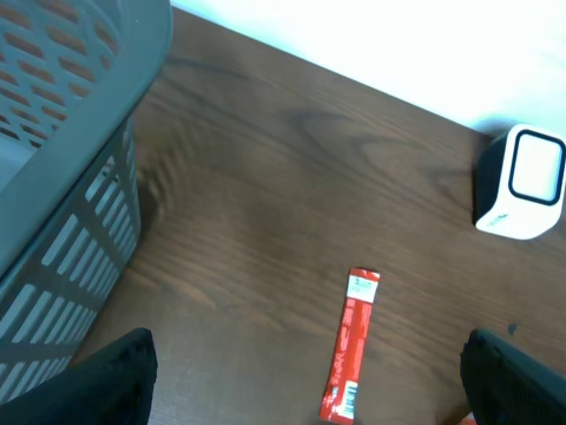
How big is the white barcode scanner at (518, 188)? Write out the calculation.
Real size ≈ 14.1 cm
Edges: (511, 238), (527, 126)
Apparent size = √((527 − 511)² + (238 − 126)²) = 113 px
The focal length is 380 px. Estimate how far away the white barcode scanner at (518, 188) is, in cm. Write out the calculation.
Depth = focal length × real size / apparent size = 380 × 14.1 / 113 = 47.4 cm
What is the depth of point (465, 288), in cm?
46.3
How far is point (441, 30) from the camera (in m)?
0.443
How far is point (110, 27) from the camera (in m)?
0.192
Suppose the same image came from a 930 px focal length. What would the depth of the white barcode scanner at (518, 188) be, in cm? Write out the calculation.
Depth = focal length × real size / apparent size = 930 × 14.1 / 113 = 116.0 cm
